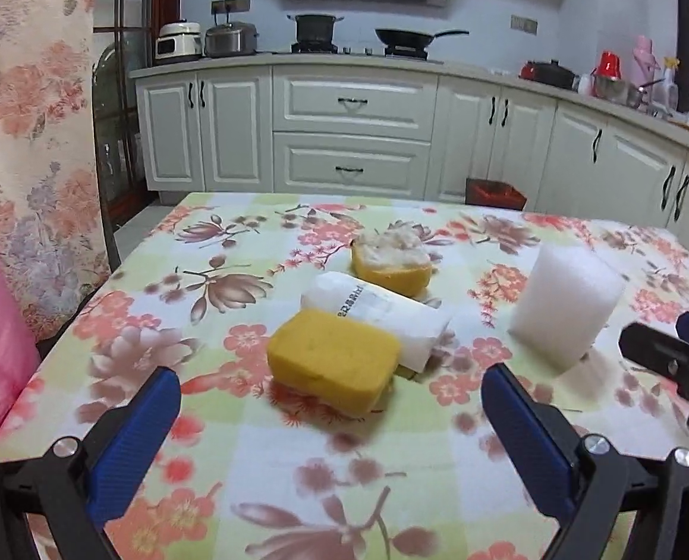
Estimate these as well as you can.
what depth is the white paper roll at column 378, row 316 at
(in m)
0.226m or so.
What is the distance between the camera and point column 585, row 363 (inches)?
I'd estimate 8.8in.
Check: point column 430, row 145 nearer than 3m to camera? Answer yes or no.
Yes.
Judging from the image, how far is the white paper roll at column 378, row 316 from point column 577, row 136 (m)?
I'd say 1.489m.
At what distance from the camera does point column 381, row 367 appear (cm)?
Roughly 18.6cm from the viewpoint.
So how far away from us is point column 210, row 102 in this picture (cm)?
151.2cm, roughly.
